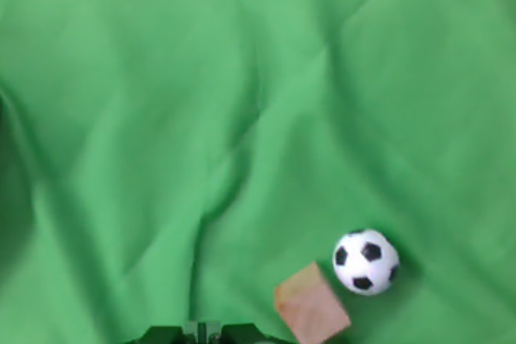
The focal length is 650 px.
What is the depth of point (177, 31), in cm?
37.4
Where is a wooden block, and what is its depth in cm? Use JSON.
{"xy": [311, 310], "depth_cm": 35.4}
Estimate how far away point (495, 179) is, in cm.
36.4
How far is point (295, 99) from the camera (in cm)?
37.0
